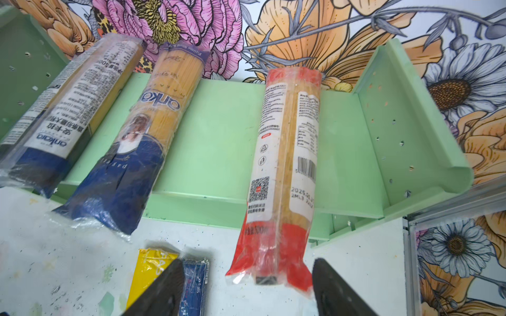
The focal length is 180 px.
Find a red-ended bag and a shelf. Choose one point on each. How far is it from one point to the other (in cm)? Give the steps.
Red-ended bag: at (285, 153), depth ≈ 18.4 cm
Shelf: at (219, 142), depth ≈ 24.2 cm
Difference in the image plane ≈ 8.0 cm
Depth difference = 24.2 - 18.4 = 5.8 cm
Total distance = √(difference in the image plane² + depth difference²) = √(8.0² + 5.8²) = 9.9 cm
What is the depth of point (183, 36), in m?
0.352
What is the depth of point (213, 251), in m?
0.433
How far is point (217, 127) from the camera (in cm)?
25.3
